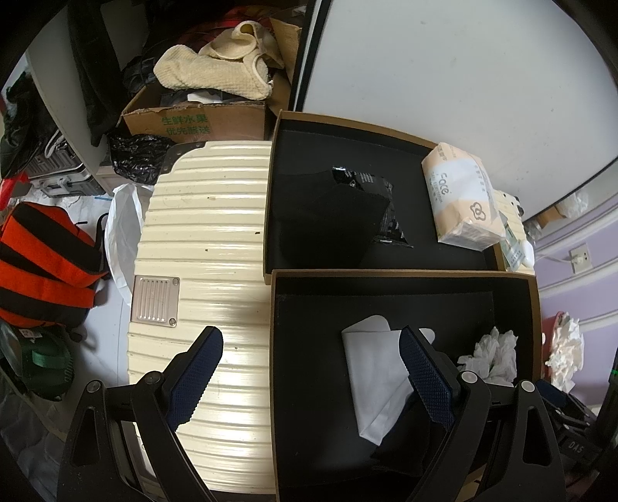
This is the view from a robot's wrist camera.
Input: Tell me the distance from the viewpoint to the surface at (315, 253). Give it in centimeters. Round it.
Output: Approx. 23 cm
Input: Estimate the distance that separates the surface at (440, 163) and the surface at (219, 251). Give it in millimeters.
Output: Approx. 287 mm
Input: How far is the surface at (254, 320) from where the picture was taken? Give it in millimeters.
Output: Approx. 204 mm
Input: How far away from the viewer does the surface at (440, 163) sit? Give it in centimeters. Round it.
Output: Approx. 26 cm
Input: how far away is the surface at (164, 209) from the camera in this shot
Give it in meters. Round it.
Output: Approx. 0.22 m
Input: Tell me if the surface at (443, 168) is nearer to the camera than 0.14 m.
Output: No
